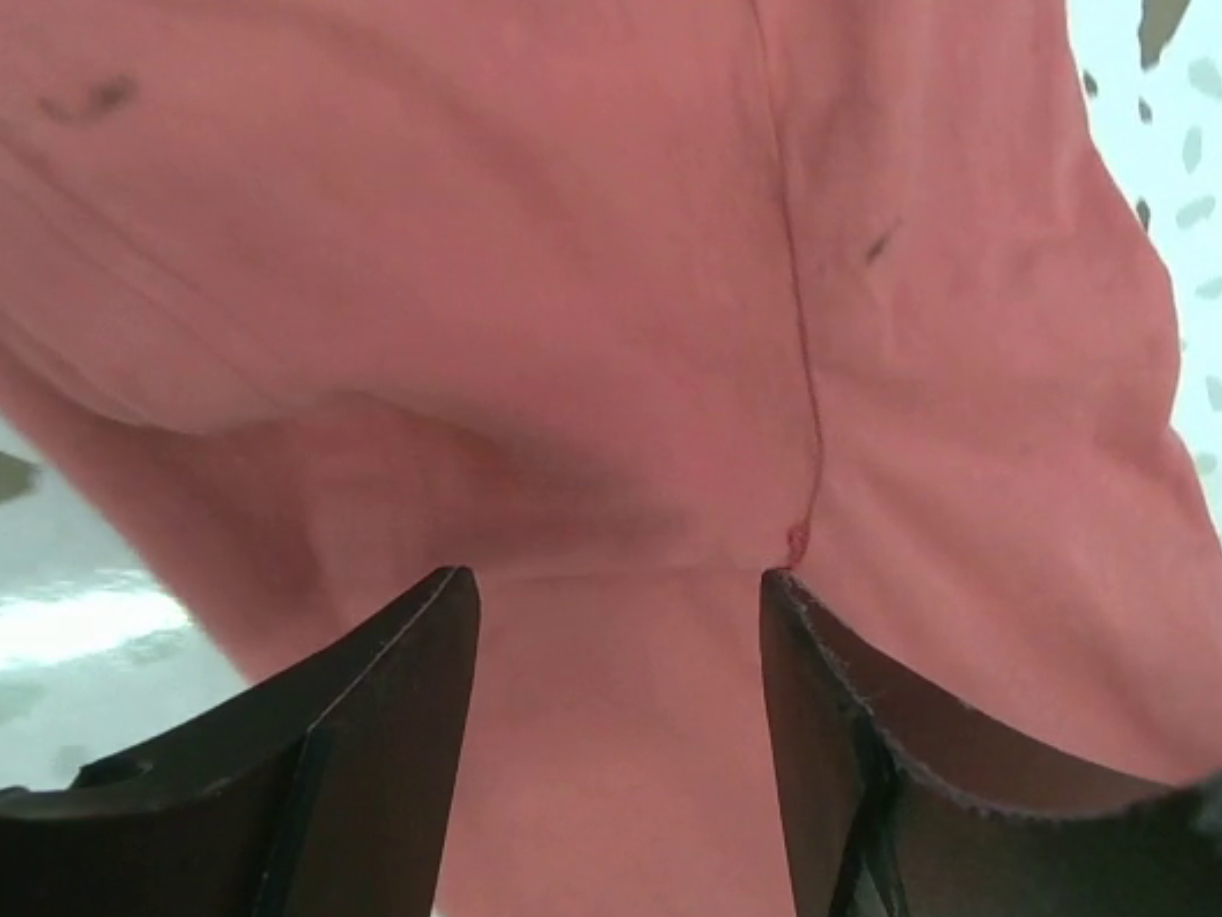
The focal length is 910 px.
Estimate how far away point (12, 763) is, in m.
0.178
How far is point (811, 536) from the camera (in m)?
0.224
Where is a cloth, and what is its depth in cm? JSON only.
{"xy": [616, 244], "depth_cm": 19.6}
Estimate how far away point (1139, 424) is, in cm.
24.8
